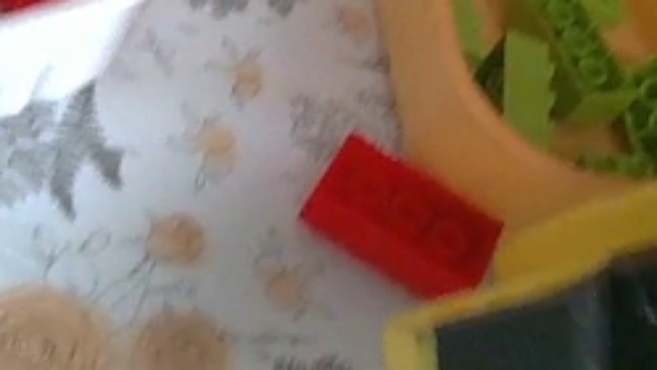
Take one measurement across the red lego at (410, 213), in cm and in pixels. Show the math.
True size ~ 3.6 cm
Edge pixels: (377, 267), (432, 180)
Size in the image = sqrt((432 - 377)**2 + (267 - 180)**2) = 103 px
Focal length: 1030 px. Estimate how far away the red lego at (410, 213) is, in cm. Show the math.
Depth = focal length * true size / size in the image = 1030 * 3.6 / 103 = 36.0 cm
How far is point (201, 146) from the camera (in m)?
0.359
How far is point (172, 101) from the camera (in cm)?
36.5
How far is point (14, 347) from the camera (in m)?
0.288
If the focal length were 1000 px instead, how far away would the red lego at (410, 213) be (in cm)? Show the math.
Depth = focal length * true size / size in the image = 1000 * 3.6 / 103 = 35.0 cm
